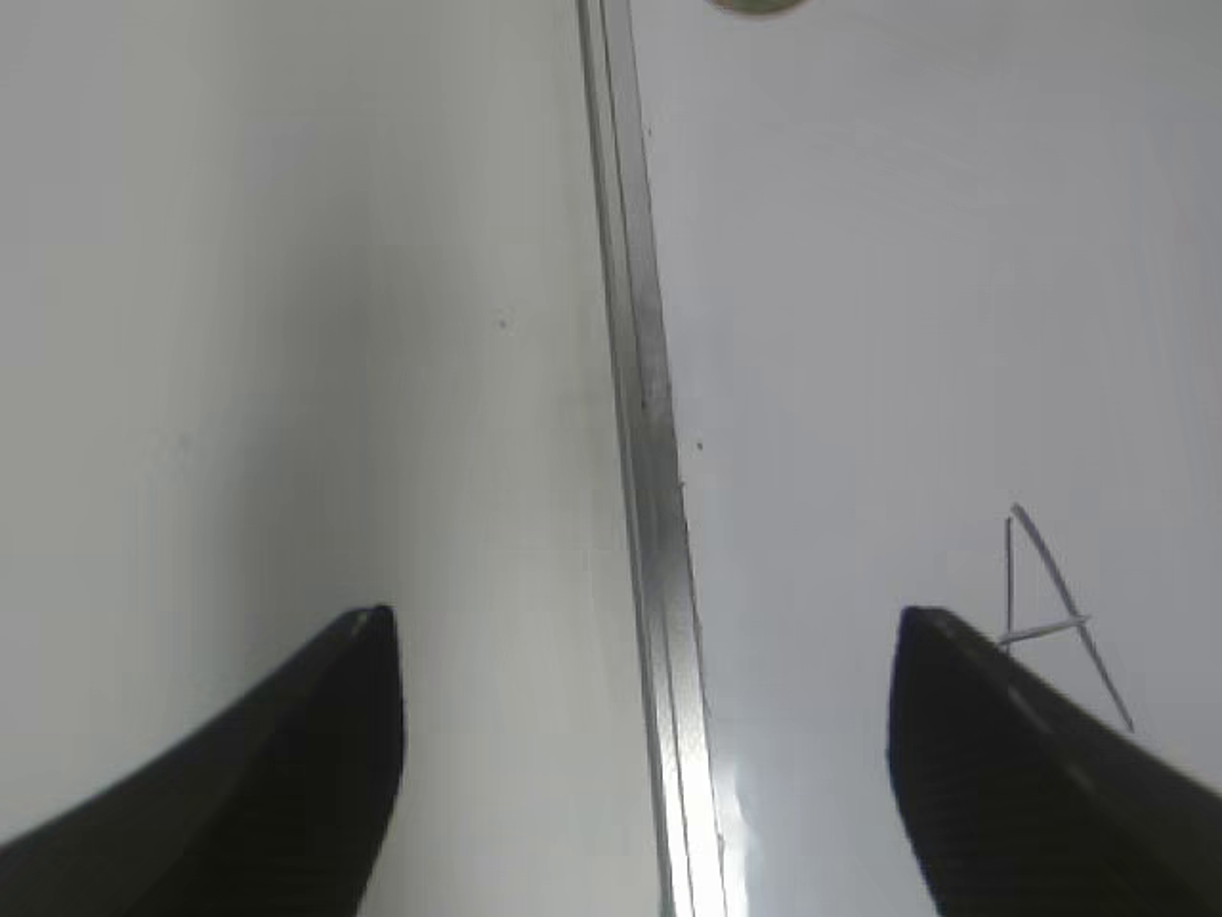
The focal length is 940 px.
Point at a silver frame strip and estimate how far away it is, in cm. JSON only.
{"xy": [669, 629], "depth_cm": 31.2}
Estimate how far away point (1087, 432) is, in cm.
33.4
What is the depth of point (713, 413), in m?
0.33
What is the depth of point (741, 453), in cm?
32.5
